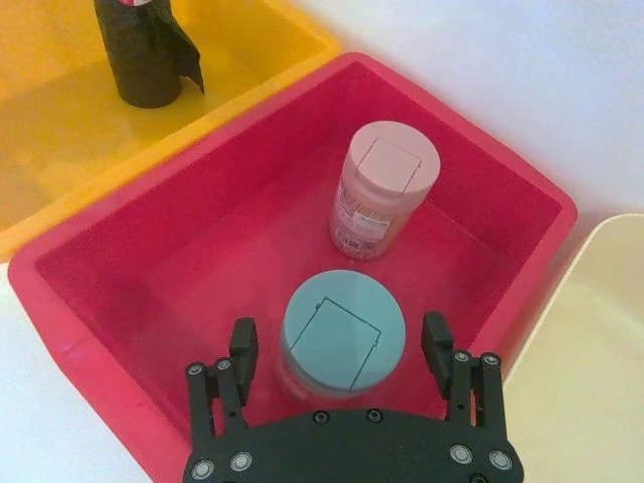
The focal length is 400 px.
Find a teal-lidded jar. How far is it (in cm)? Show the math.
Pixel: (342, 334)
Edges: (324, 273), (362, 389)
Span in the image = √((362 - 324)² + (389 - 273)²) = 122 px
Physical span ≈ 4.8 cm
Depth = focal length · physical span / span in the image = 400 · 4.8 / 122 = 15.7 cm
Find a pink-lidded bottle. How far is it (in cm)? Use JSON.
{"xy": [382, 186], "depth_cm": 19.9}
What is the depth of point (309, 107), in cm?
25.5
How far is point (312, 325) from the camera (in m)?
0.155
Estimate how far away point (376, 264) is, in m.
0.268
